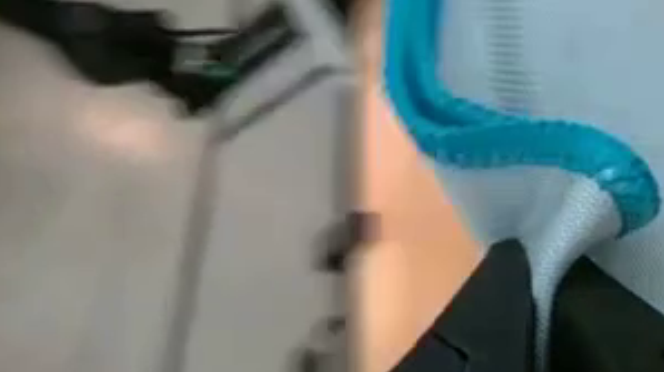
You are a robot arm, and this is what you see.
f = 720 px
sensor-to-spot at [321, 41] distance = 26.2 in
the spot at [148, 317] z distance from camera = 99.2 in
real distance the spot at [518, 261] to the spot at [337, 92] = 22.5 in
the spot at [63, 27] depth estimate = 31.2 in
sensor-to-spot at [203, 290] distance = 91.2 in
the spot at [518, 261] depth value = 3.7 in
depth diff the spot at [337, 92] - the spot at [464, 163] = 21.5 in
